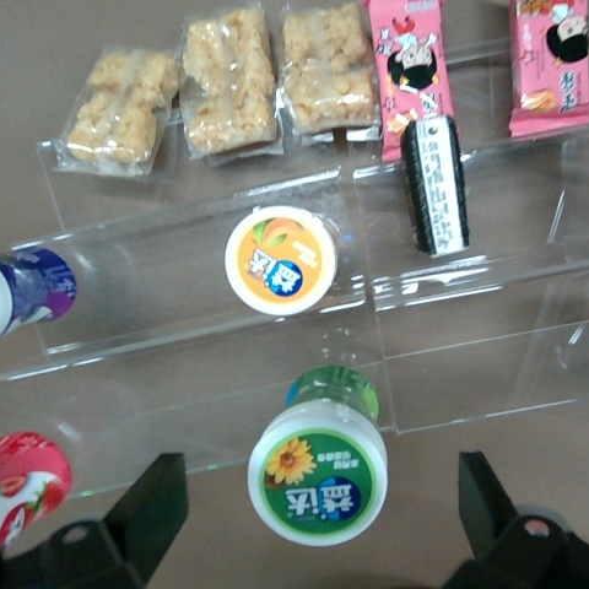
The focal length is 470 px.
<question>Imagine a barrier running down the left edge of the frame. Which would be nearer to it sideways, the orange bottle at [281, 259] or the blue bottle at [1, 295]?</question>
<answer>the blue bottle</answer>
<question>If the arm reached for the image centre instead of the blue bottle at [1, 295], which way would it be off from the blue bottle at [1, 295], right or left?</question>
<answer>right</answer>
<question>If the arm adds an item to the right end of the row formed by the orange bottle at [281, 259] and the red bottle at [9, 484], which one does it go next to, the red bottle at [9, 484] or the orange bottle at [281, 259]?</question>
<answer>the orange bottle</answer>
